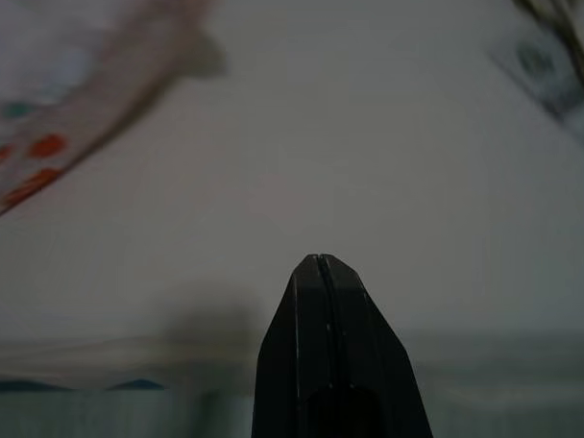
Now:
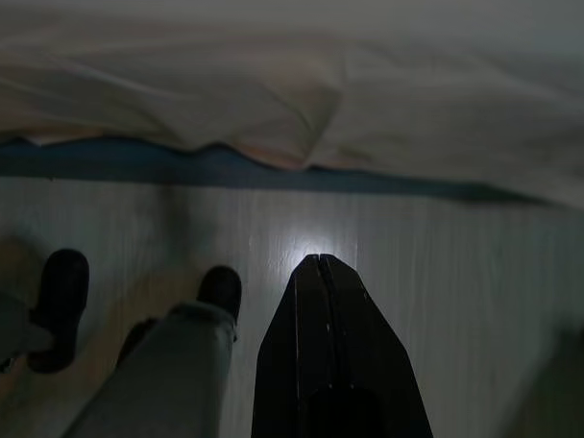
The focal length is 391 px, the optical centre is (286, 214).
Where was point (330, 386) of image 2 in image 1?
on the gripper
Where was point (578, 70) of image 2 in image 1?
hidden
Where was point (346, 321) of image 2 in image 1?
on the gripper
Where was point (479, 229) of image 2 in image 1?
hidden
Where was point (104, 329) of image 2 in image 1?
out of view
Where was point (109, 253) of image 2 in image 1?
out of view
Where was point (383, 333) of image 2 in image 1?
on the gripper
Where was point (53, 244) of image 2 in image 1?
out of view
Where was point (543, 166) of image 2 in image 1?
hidden
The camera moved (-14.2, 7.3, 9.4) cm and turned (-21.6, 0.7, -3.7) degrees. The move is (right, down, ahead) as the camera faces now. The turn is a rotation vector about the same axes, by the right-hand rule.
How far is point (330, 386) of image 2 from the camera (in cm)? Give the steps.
Match in image 1: it moves with the camera, so can't triangulate
Depth: about 6.6 cm
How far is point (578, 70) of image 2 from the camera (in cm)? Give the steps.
Match in image 1: hidden, so can't triangulate
Depth: about 25.8 cm
